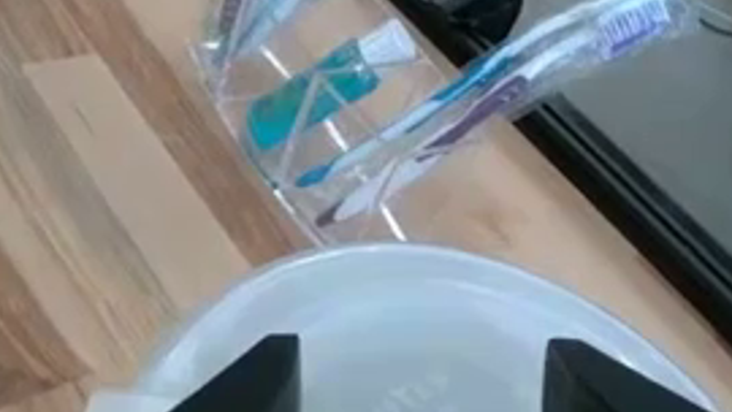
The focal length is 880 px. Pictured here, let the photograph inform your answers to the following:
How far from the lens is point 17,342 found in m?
0.341

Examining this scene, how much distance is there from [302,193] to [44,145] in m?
0.126

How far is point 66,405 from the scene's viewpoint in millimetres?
329

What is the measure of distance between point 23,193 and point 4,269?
0.045 m

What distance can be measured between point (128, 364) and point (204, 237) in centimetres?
8.1

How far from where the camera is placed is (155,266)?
0.390 meters

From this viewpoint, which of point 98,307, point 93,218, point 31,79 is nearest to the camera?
point 98,307

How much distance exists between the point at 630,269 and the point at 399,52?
19.0cm

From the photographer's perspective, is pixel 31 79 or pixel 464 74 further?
pixel 31 79

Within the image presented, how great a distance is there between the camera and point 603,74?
2525 mm

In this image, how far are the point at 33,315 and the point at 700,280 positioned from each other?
354 mm

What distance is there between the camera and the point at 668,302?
496 mm

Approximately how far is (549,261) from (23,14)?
31.8 cm

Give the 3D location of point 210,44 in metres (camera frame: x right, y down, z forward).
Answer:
(-0.087, -0.089, 0.489)

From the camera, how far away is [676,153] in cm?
235.5

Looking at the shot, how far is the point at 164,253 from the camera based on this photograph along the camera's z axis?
398 mm

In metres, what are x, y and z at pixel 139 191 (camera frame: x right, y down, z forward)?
(-0.109, -0.007, 0.419)

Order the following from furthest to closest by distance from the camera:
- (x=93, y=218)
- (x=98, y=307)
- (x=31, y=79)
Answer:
1. (x=31, y=79)
2. (x=93, y=218)
3. (x=98, y=307)

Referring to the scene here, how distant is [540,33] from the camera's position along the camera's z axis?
1.288 feet

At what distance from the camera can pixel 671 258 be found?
50.7cm

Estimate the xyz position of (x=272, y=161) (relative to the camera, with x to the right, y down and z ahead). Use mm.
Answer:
(-48, -22, 447)
